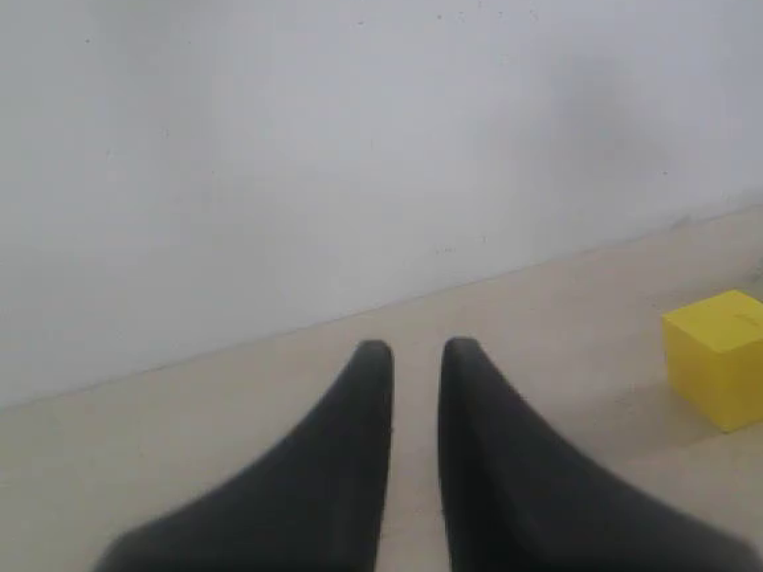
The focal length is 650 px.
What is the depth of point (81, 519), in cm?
47.2
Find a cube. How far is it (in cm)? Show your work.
Pixel: (735, 358)
Opposite edges: (716, 294), (759, 421)
Span in pixels = √((759 − 716)² + (421 − 294)²) = 134 px
Physical span ≈ 8.7 cm
Distance from the camera = focal length × physical span ÷ span in pixels = 650 × 8.7 ÷ 134 = 42.2 cm
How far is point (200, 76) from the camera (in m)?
0.596
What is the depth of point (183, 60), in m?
0.589
